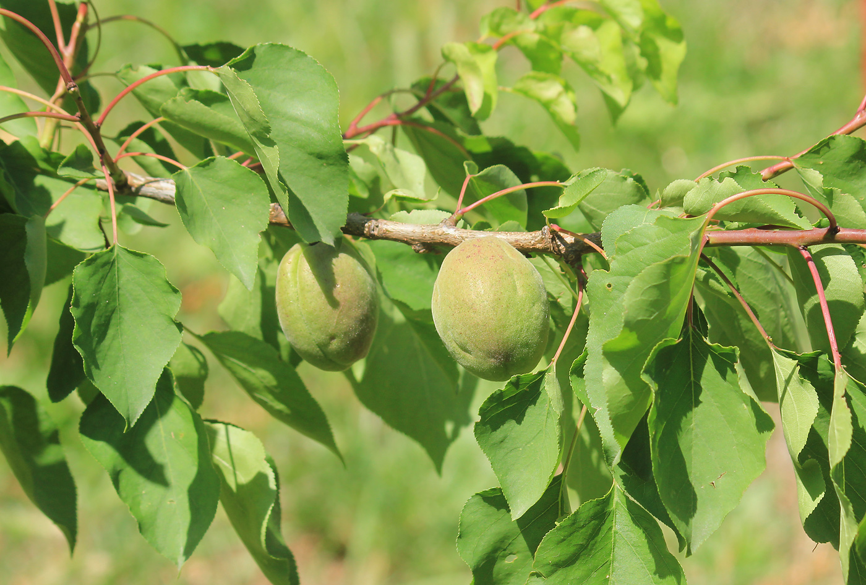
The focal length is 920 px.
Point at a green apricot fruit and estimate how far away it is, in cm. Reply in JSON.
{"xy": [491, 308], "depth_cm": 28.9}
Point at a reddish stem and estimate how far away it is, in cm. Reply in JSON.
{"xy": [777, 191], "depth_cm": 25.7}
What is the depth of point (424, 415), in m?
0.38
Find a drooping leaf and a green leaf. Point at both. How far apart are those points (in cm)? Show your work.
Drooping leaf: at (703, 433), depth ≈ 25.9 cm
Green leaf: at (634, 311), depth ≈ 24.2 cm
Offset in the image plane ≈ 4.2 cm
Depth offset = 25.9 − 24.2 = 1.7 cm
Distance = √(offset in the image plane² + depth offset²) = √(4.2² + 1.7²) = 4.5 cm
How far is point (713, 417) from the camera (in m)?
0.26
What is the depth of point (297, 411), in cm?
34.4
